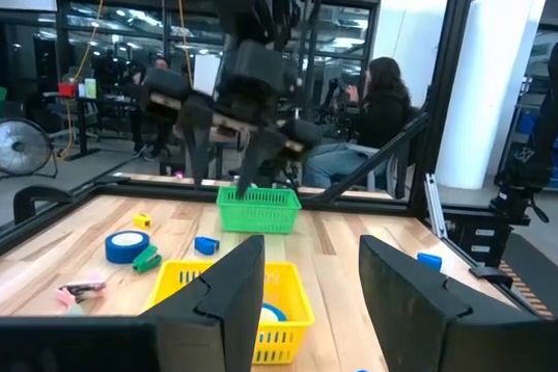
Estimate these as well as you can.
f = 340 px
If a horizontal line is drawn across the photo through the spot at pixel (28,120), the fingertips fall below it.
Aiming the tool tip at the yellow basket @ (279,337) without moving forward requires 14 millimeters to the left and 175 millimeters down.
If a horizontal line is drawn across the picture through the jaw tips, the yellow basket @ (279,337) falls below it.
